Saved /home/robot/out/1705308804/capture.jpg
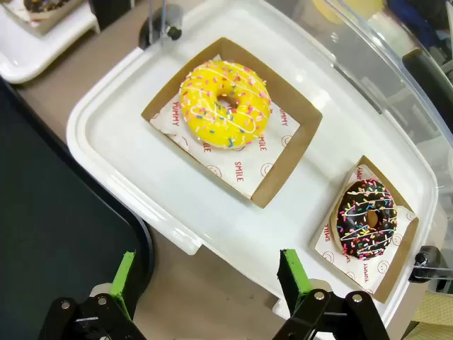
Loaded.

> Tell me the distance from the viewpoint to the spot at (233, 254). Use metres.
0.248
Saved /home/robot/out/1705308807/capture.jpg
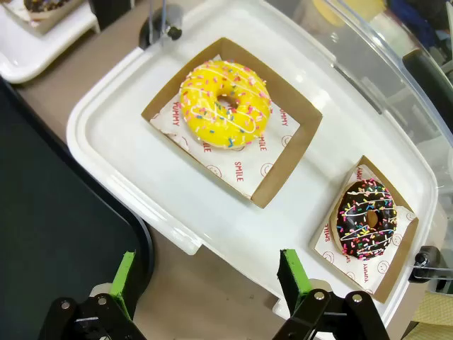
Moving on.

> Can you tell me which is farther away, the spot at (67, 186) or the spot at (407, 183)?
spot at (407, 183)
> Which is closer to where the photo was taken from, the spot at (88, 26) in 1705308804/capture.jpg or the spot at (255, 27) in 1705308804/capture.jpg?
spot at (88, 26) in 1705308804/capture.jpg
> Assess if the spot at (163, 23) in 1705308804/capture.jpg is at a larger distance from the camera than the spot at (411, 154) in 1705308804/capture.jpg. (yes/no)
no
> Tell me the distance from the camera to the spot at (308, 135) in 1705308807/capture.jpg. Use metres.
0.263
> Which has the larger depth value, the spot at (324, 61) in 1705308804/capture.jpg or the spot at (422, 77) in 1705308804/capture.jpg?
spot at (324, 61) in 1705308804/capture.jpg
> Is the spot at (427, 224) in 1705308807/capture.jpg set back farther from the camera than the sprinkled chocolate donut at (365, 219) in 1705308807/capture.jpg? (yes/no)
yes
